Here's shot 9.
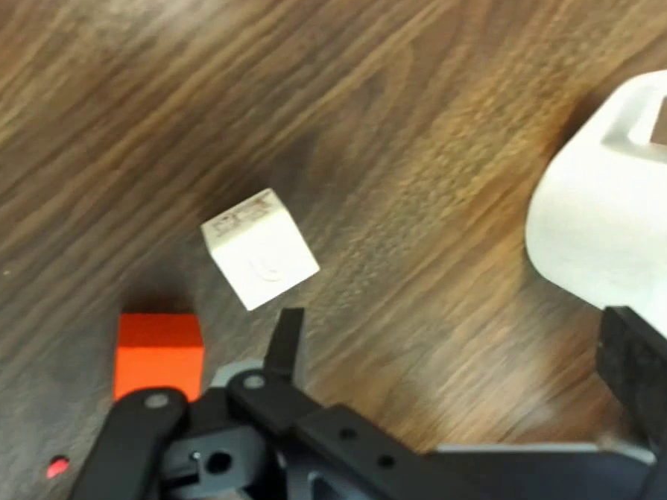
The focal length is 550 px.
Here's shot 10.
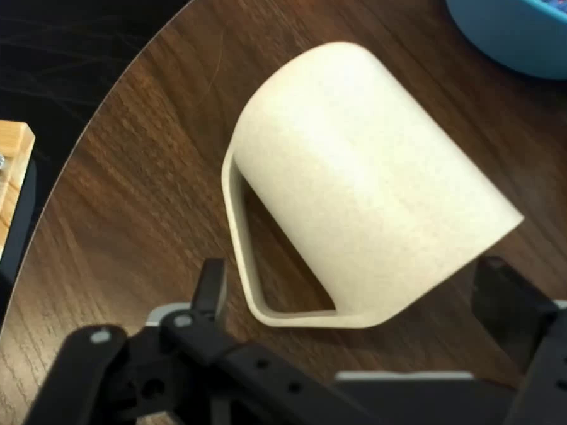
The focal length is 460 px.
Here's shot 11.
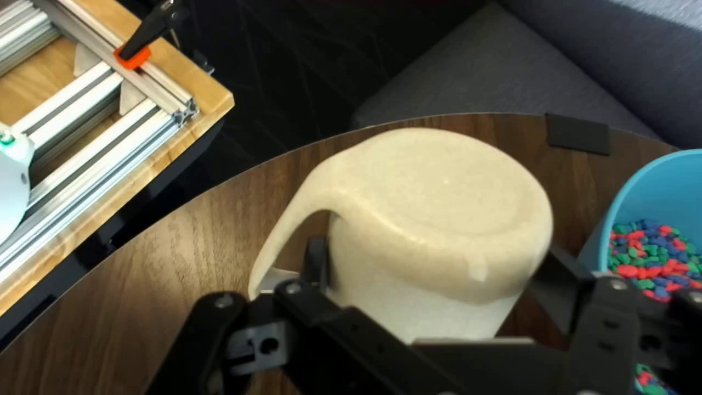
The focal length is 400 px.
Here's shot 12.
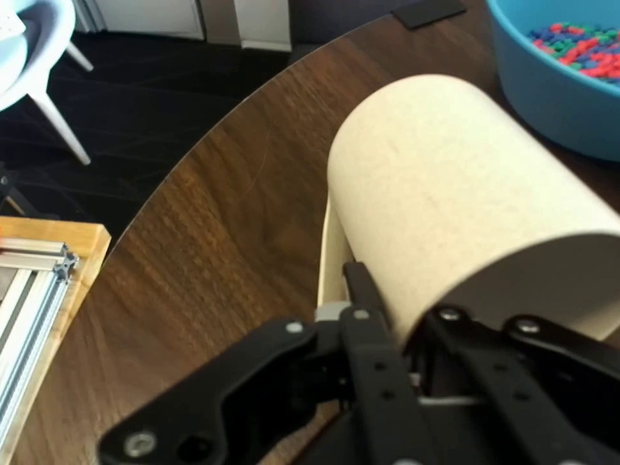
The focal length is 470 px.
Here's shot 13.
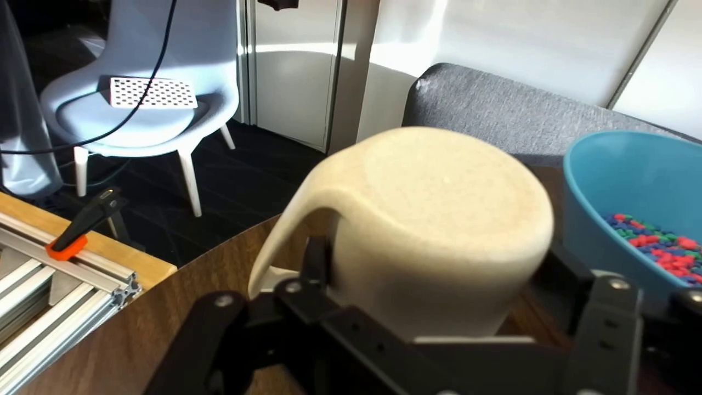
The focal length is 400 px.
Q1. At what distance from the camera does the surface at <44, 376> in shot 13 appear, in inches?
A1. 6.5

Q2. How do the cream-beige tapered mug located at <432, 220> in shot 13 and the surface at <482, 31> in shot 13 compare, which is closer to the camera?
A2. cream-beige tapered mug located at <432, 220> in shot 13

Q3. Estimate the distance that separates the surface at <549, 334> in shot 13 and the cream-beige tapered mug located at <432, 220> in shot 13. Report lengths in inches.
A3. 5.7

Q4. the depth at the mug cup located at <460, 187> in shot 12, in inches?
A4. 5.3

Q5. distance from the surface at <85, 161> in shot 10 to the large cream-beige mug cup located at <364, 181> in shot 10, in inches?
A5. 5.9

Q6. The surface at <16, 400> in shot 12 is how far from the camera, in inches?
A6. 16.1

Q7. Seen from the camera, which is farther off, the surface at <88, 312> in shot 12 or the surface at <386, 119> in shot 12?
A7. surface at <88, 312> in shot 12

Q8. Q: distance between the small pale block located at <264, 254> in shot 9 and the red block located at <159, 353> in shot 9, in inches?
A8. 2.0

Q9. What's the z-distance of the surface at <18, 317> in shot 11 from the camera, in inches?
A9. 18.7

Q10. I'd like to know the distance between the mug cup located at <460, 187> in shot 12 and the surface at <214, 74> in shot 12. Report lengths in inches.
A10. 73.7

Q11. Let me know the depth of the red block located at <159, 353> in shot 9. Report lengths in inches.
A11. 7.7

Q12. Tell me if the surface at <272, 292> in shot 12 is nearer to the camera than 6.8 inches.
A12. no

